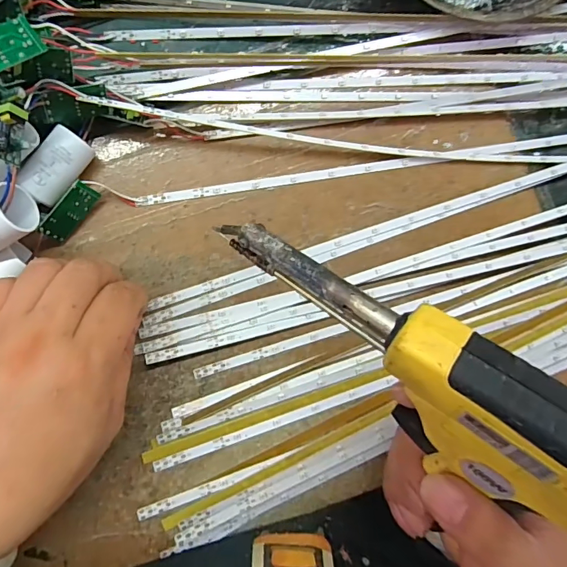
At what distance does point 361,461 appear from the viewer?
294 mm

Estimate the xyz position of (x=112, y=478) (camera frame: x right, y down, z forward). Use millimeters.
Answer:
(-102, 113, 269)

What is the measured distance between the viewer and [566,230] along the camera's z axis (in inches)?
12.39

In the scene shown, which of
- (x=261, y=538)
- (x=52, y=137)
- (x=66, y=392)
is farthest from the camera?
(x=261, y=538)

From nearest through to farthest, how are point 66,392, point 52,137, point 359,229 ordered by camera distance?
1. point 66,392
2. point 52,137
3. point 359,229

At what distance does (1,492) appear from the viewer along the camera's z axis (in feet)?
0.592

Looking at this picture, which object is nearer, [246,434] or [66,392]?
[66,392]

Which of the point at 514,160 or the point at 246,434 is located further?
the point at 514,160

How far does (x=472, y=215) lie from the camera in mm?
312

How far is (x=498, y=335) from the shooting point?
31.8 cm

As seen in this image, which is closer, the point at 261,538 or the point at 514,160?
the point at 261,538

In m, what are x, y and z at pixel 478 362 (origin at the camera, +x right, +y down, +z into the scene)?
(0.070, 0.027, 0.185)

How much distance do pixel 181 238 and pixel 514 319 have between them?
0.220 metres

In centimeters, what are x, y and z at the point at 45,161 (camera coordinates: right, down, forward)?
(-13.5, -6.8, 22.9)

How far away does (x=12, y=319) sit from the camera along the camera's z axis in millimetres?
193

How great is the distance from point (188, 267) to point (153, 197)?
0.162ft

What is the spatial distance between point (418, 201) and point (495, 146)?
0.068 metres

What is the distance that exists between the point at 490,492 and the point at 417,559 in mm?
117

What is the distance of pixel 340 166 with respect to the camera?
294 millimetres

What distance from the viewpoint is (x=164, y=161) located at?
0.880 ft

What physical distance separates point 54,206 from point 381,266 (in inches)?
7.94

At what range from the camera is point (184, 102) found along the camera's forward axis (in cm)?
26.8

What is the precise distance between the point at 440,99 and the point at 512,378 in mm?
197
